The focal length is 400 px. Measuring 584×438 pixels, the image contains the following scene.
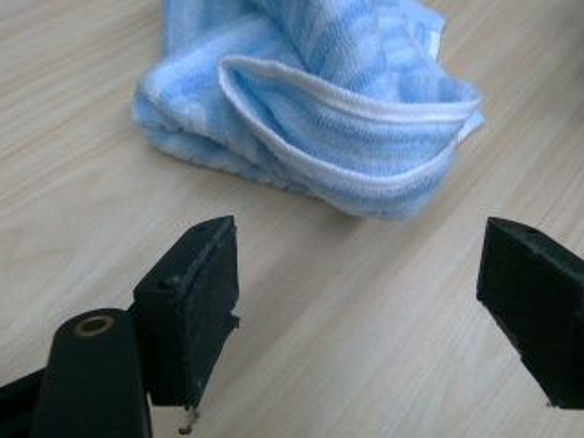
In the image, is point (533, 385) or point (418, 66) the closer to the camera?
point (533, 385)

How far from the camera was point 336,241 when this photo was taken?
18.9 cm

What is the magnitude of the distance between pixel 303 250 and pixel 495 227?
0.344ft

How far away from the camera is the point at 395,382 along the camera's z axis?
0.555ft

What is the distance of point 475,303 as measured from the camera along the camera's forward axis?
0.611 ft

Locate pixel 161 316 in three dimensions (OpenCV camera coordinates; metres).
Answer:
(-0.022, 0.017, 0.070)

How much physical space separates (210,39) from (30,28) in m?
0.11

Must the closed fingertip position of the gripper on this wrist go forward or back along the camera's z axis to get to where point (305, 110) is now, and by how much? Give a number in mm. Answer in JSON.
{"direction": "forward", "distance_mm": 27}

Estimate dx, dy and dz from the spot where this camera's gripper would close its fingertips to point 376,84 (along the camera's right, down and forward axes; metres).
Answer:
(0.010, -0.054, 0.026)

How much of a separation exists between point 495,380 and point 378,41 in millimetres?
156

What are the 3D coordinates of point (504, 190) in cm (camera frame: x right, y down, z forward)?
(11.9, -1.6, 21.2)

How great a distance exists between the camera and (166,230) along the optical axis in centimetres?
18.2

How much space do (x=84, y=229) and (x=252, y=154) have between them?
3.15 inches

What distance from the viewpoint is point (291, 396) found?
16.3 cm

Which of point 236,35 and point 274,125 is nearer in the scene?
point 274,125

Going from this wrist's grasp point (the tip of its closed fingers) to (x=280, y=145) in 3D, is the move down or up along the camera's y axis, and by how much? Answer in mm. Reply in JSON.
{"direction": "up", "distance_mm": 33}

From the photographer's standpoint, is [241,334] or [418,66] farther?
[418,66]

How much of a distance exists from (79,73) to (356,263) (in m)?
0.17

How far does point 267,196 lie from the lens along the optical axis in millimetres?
193

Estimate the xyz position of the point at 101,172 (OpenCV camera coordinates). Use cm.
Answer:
(-8.7, -2.1, 18.8)

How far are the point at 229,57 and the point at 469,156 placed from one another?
0.14 metres

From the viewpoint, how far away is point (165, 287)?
0.07 metres

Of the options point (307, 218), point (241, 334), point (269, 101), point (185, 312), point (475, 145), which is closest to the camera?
point (185, 312)

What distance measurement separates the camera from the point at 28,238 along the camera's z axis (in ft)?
0.57

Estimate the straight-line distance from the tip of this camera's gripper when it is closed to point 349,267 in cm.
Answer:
7.6

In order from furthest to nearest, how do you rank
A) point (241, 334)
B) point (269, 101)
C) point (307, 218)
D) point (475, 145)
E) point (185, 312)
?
point (475, 145) > point (307, 218) > point (241, 334) > point (269, 101) > point (185, 312)

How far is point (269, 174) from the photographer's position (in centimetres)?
18.5
